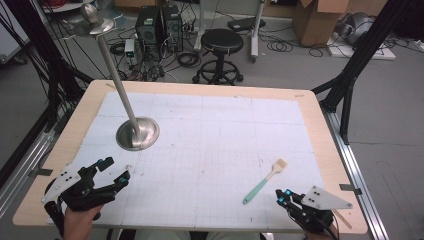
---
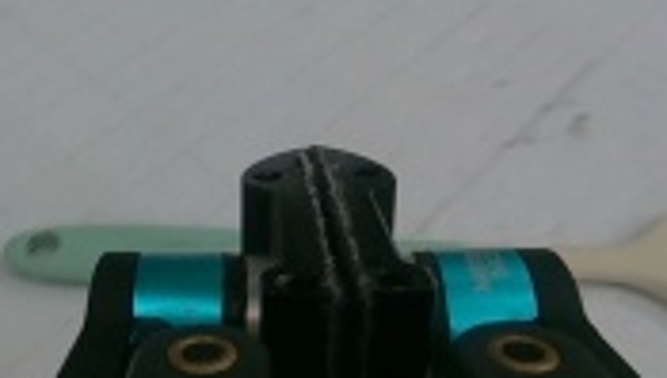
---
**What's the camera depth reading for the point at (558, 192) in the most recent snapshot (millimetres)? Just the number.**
228

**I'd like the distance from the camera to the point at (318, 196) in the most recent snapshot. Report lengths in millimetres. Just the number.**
93

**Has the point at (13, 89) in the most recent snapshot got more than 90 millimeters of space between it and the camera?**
Yes

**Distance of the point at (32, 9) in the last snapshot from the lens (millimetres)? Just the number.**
248

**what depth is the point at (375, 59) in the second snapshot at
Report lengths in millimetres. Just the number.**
254

